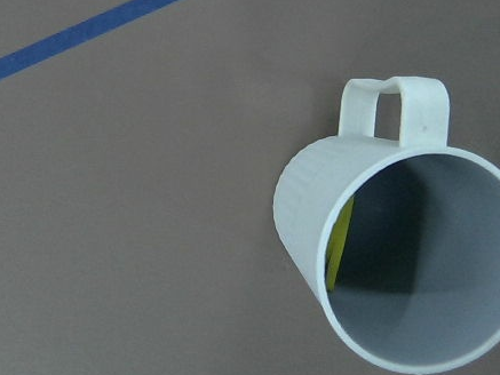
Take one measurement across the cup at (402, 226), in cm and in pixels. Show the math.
True size ≈ 8.1 cm
Endpoints: (312, 291), (492, 163)
Size in pixels = √((492 − 312)² + (291 − 163)²) = 221 px
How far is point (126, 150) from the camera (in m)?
0.278
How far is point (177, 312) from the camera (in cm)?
28.5
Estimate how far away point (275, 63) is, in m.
0.280
